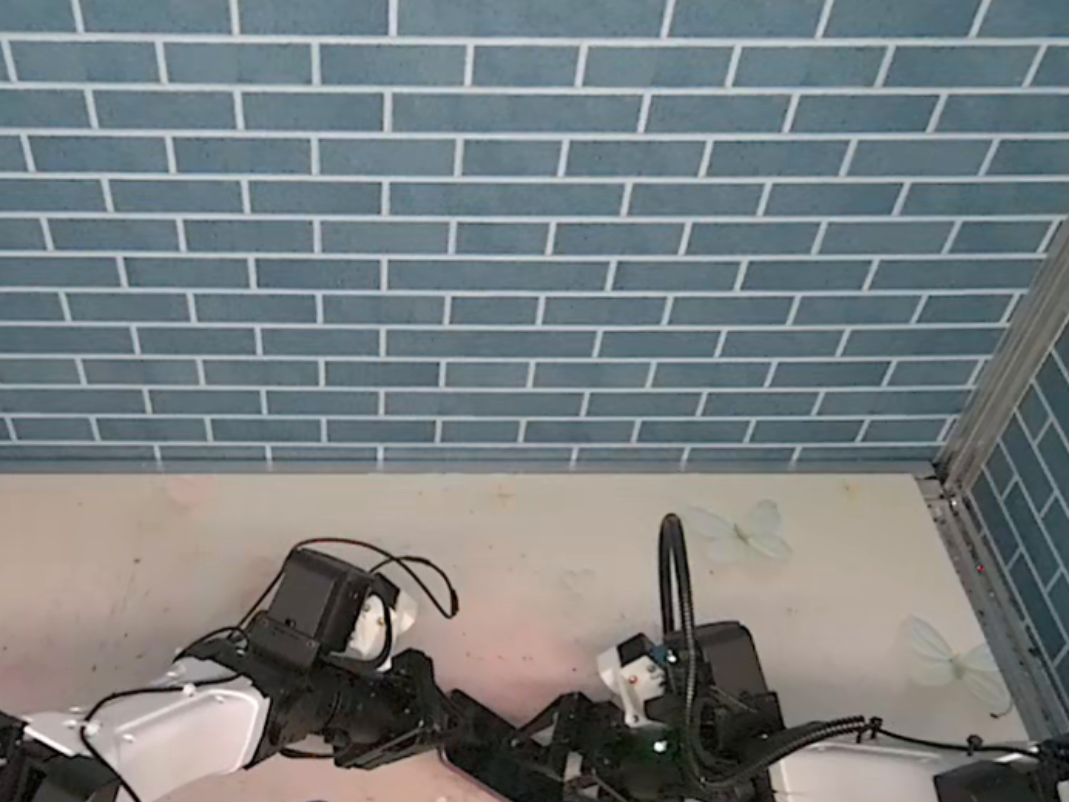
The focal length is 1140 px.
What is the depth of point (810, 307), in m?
1.115
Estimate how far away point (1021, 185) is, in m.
1.020
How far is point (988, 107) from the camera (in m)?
0.959
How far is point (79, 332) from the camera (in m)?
1.140
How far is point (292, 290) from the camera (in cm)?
109.6
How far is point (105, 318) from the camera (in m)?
1.120
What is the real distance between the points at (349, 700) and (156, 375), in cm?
50.8
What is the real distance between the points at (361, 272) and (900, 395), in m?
0.590
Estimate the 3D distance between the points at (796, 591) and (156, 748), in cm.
78.1
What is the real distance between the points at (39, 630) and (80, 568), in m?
0.087
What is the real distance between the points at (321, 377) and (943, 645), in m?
0.669
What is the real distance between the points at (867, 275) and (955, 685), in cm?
40.0
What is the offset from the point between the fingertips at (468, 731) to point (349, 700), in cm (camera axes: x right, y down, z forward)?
-9.4, -3.7, -10.4
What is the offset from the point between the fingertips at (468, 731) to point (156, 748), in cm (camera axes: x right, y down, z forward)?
-19.1, -3.8, -32.6
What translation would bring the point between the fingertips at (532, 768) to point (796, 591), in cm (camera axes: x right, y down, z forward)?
29.5, -14.7, 19.1
